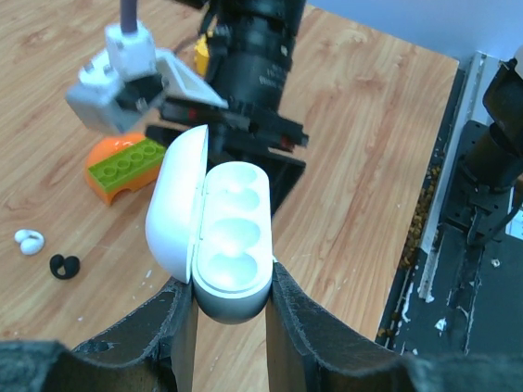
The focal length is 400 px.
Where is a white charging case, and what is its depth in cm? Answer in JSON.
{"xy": [209, 208], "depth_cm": 13.0}
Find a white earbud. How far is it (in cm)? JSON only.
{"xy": [29, 238], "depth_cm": 37.2}
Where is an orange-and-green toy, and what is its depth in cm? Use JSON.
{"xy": [124, 158], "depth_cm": 41.4}
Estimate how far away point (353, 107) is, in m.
0.552
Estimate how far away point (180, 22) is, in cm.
62.0
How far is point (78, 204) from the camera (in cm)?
40.8
